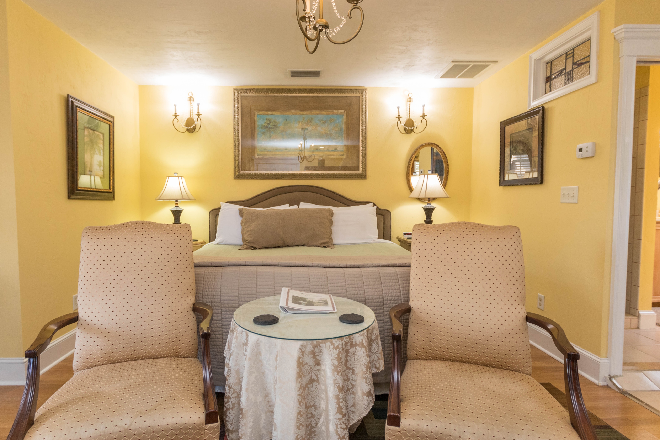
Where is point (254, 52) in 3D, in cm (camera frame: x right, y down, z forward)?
(-68, -148, 328)

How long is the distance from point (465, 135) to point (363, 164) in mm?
1258

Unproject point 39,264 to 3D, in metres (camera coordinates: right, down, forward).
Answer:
(-2.06, 0.31, 2.48)

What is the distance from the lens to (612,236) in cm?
253

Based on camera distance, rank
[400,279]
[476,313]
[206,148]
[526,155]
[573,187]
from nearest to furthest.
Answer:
[476,313]
[400,279]
[573,187]
[526,155]
[206,148]

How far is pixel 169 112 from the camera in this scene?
4.17 metres

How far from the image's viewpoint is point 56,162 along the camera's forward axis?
269 centimetres

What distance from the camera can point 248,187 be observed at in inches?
168

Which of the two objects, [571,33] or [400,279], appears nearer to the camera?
[400,279]

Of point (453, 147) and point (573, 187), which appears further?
point (453, 147)

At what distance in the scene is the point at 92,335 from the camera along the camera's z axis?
1552mm

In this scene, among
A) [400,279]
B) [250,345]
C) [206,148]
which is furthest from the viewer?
[206,148]

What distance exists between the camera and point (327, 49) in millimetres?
3248

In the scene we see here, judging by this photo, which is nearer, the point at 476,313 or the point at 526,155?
the point at 476,313

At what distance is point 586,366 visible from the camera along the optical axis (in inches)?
105

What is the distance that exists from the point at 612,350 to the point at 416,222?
234cm

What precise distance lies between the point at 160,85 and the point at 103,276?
3230mm

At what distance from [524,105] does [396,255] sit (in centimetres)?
196

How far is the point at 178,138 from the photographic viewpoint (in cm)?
420

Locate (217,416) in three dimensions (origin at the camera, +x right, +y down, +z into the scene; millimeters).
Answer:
(-395, 688, 1258)

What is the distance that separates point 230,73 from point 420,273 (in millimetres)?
3045

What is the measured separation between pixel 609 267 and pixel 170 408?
8.95 feet

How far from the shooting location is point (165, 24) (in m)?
2.70
